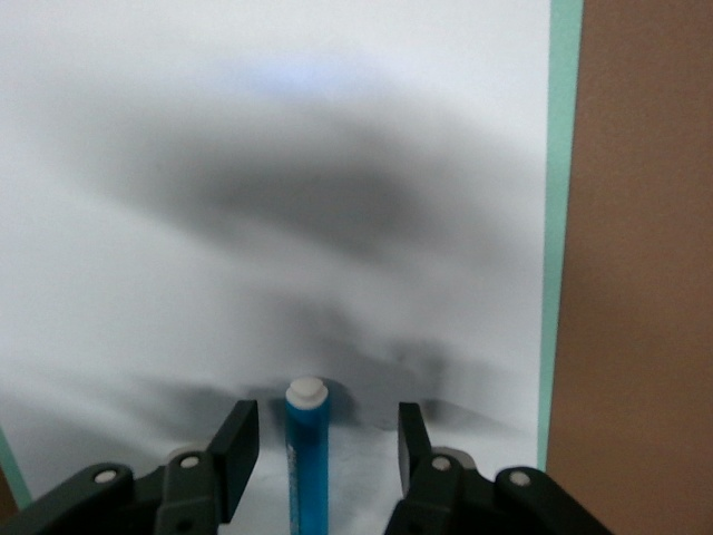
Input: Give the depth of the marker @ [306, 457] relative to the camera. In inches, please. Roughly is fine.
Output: 6 inches.
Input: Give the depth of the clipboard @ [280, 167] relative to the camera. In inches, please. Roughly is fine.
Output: 5 inches.
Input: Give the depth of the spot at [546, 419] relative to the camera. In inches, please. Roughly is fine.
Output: 7 inches.
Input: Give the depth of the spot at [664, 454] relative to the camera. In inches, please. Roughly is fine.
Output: 7 inches.
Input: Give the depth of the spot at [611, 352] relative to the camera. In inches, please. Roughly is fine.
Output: 7 inches.
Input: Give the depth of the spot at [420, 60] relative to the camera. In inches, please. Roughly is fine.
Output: 5 inches.
